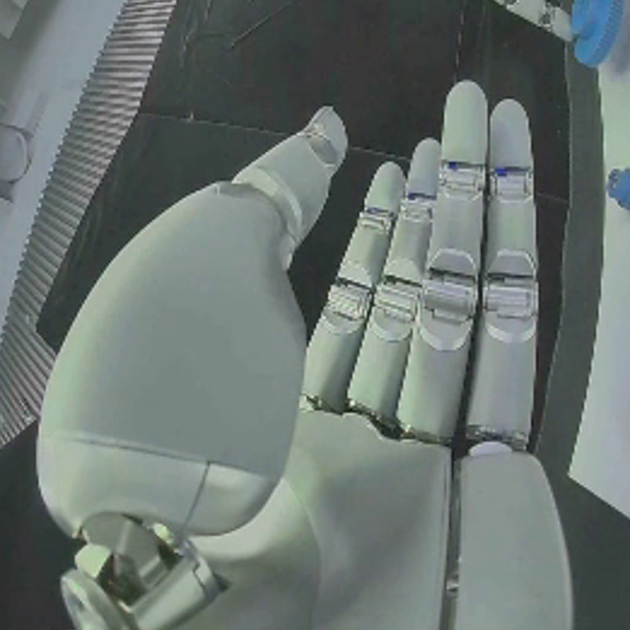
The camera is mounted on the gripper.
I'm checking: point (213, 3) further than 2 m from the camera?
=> no
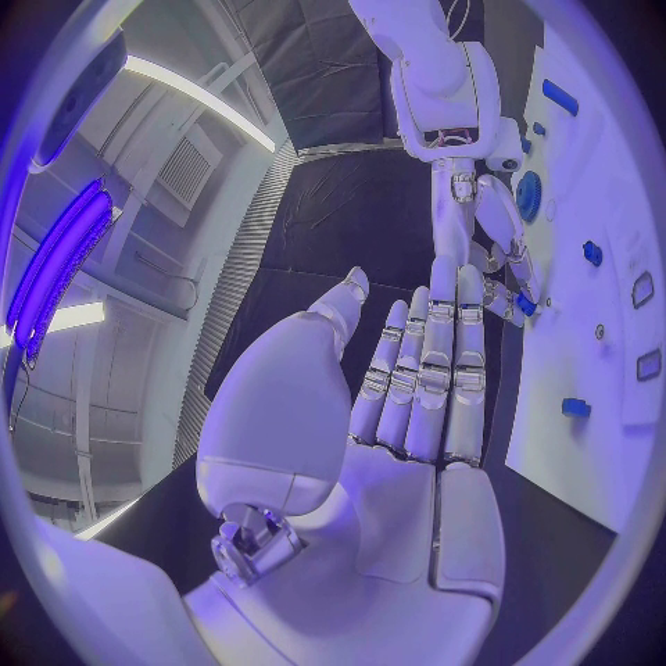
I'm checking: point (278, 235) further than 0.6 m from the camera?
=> yes
